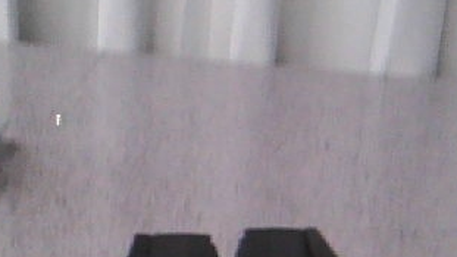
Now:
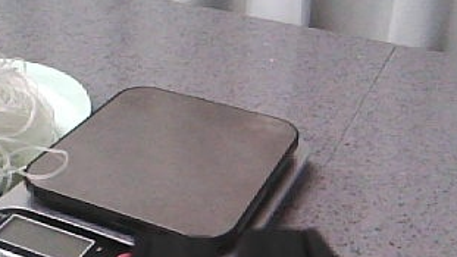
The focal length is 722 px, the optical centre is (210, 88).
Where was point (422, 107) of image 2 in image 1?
[131, 93]
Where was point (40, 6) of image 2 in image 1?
out of view
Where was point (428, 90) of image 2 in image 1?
[137, 81]
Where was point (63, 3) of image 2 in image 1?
out of view
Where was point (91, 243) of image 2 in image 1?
out of view
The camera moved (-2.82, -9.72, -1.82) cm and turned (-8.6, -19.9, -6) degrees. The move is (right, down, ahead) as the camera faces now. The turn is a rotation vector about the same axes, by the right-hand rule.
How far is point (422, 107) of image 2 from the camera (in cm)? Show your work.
In image 1: (131, 93)
Lens distortion: small
Without the rotation = (131, 93) rotated by (8.6, 19.9, 6) degrees = (392, -13)
Shift in y = -13 − 107 = -120 px
Pixels from centre = -13 − 88 = -101 px
Depth = (focal length × move down − pixels from centre × move ahead) ÷ shift = (722 × (-9.72) − (-101) × (-1.82)) ÷ (-120) = (-7017.84 − 183.82) ÷ (-120) = -7201.66 ÷ (-120) = 60.0 cm
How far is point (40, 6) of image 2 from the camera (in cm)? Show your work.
In image 1: out of view, so can't triangulate
Depth ≈ 76.9 cm
